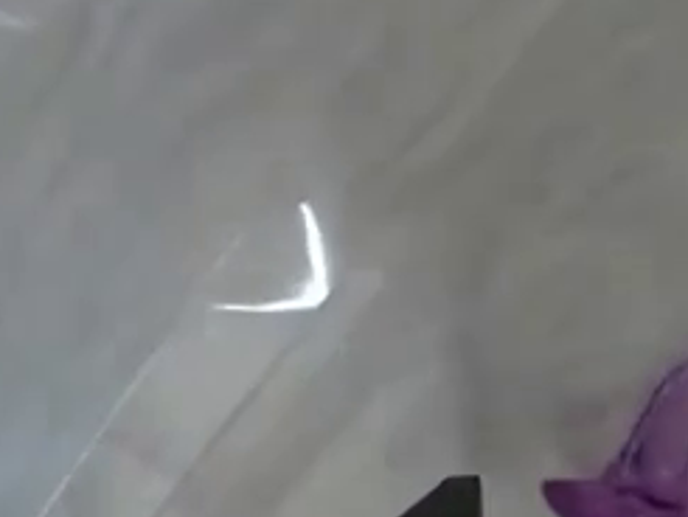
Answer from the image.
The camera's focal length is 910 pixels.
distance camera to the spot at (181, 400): 0.113 m
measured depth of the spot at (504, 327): 0.100 m
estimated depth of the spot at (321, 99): 0.091 m
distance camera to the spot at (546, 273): 0.095 m
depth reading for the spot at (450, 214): 0.094 m
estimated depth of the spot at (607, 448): 0.105 m
